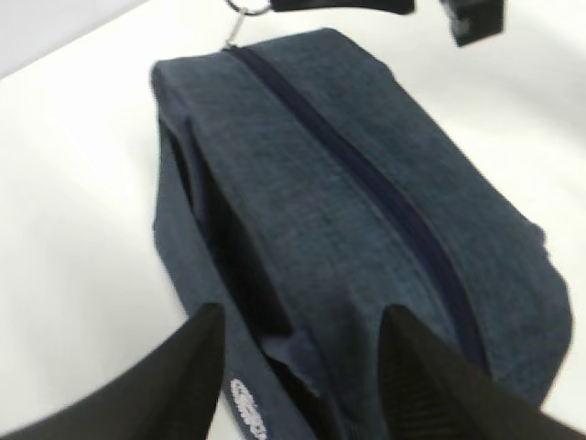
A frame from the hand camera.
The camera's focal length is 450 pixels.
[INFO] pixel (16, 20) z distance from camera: 17 in.
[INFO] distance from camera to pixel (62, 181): 17 in.
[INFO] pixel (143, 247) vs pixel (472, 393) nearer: Pixel (472, 393).
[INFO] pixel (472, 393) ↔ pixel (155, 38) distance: 20 in.
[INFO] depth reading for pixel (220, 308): 4 in.
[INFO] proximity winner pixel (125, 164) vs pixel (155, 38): Pixel (125, 164).
